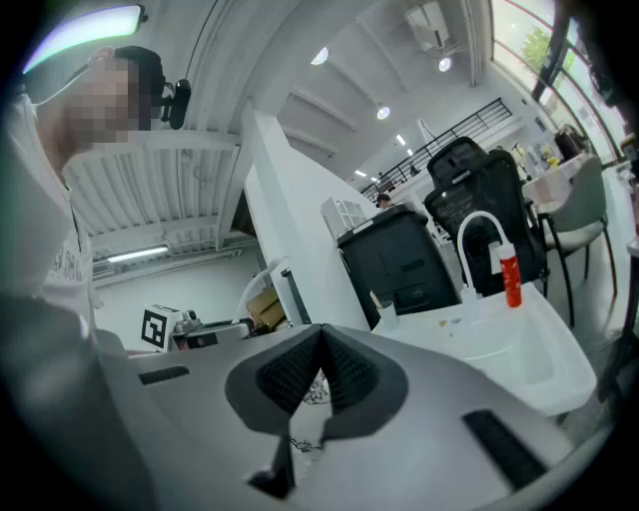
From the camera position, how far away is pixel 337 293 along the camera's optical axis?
0.807 meters

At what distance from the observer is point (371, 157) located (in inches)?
204.40

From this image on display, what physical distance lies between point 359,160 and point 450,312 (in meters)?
6.371

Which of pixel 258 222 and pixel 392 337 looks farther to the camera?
pixel 258 222

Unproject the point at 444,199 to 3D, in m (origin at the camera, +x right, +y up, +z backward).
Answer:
(0.637, 0.276, -0.624)

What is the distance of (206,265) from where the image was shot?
10.873 ft

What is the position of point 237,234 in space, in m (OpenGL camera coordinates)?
(-1.858, 0.414, -3.081)

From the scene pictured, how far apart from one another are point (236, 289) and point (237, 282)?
18.7cm

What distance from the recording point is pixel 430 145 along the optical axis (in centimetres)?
384.2

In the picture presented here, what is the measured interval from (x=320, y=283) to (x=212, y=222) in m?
2.826

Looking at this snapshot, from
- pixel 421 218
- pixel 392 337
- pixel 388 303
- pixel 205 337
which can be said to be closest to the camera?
pixel 205 337

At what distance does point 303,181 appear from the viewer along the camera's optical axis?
97.3 cm

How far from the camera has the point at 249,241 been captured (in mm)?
3669

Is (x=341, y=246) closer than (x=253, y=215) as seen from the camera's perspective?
Yes

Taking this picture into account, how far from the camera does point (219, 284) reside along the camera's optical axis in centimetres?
333.7

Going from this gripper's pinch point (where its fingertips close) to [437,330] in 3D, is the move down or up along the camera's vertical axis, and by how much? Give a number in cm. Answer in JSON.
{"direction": "down", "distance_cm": 24.4}

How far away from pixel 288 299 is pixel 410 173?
5641mm

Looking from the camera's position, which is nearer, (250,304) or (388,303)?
(388,303)

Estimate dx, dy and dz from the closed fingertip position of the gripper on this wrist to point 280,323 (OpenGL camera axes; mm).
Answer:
(-521, -867, -1698)

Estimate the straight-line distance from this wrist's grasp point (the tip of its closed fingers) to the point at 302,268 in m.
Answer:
0.723

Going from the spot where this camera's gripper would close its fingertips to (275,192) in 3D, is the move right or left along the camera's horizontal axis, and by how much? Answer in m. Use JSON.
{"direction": "left", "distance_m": 0.277}

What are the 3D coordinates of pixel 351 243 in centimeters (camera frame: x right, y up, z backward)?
(19.3, 6.0, -92.4)

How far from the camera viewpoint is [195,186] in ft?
5.576

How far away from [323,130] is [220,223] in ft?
15.483

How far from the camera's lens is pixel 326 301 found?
0.742 m

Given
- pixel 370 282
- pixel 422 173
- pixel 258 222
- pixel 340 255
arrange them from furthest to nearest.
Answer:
1. pixel 422 173
2. pixel 258 222
3. pixel 340 255
4. pixel 370 282

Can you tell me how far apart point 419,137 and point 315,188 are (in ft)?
16.172
